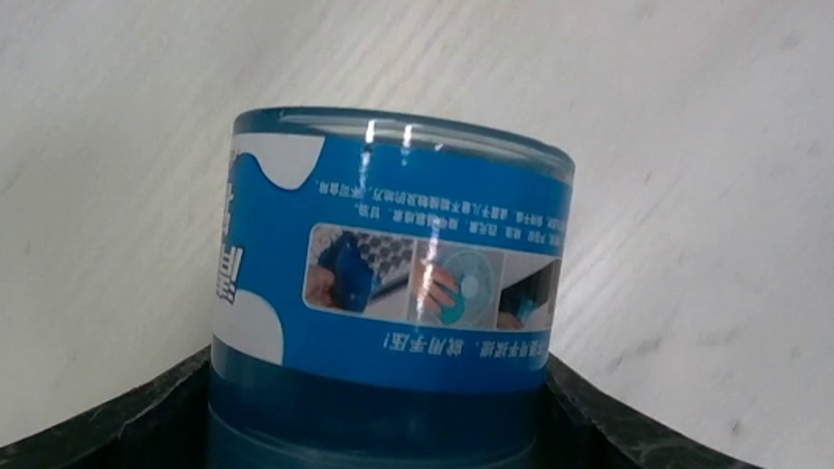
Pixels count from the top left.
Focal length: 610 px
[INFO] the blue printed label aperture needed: 3.4 cm
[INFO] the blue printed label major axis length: 5.6 cm
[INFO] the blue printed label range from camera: 8.7 cm
